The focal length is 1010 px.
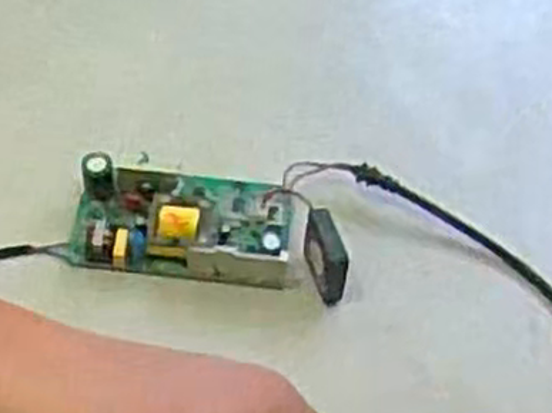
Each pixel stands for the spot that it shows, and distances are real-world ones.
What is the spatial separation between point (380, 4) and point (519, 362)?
0.296 metres

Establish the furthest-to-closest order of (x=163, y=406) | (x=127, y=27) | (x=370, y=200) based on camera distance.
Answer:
(x=127, y=27) → (x=370, y=200) → (x=163, y=406)

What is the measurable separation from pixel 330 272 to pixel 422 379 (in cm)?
7.6

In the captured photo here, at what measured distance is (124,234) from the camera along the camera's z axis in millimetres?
564

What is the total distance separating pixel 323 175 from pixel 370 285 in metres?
0.073

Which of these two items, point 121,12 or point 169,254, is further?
point 121,12

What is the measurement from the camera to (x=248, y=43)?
28.57 inches

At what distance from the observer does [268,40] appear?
0.729m

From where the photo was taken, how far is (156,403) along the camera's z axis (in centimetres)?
25.9

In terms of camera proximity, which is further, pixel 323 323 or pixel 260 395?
pixel 323 323

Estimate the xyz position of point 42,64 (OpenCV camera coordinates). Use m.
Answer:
(-0.167, -0.101, 0.715)

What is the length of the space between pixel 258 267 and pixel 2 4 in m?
0.290

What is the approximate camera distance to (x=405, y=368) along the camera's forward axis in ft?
1.824

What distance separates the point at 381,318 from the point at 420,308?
24mm

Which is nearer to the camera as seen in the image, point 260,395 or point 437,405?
point 260,395

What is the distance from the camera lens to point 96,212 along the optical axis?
581 millimetres

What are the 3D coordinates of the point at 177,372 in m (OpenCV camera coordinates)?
(-0.026, 0.045, 0.270)

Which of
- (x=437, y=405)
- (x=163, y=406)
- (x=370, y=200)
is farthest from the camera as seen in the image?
(x=370, y=200)

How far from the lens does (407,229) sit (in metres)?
0.600

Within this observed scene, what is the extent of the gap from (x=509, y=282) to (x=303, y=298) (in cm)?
11.9

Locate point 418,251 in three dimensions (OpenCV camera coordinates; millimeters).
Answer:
(82, 26, 594)

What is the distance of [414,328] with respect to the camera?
0.568m

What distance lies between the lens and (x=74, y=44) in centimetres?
71.1
